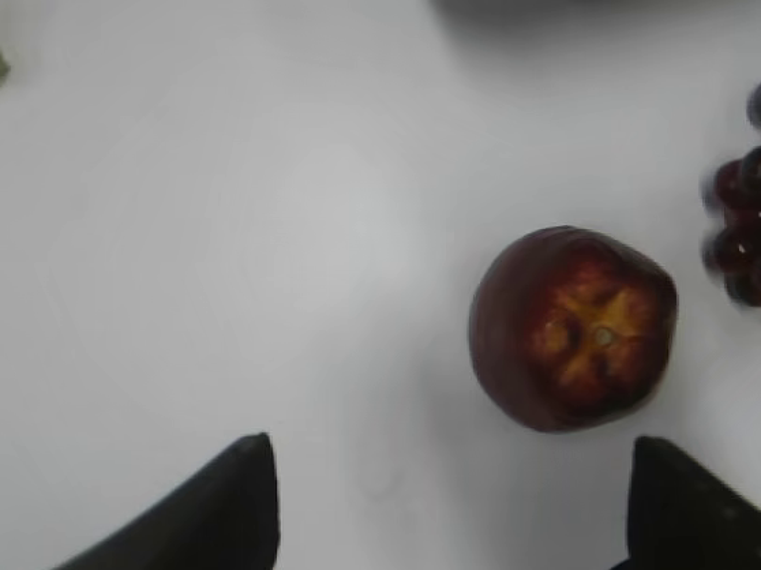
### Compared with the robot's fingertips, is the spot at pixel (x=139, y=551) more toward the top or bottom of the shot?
The spot at pixel (x=139, y=551) is closer to the bottom edge than the robot's fingertips.

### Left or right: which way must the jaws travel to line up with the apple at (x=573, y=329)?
Should be right.

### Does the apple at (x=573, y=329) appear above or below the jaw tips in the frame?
In the frame, the apple at (x=573, y=329) is above the jaw tips.

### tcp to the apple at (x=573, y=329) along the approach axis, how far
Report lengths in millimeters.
Something like 91 mm.

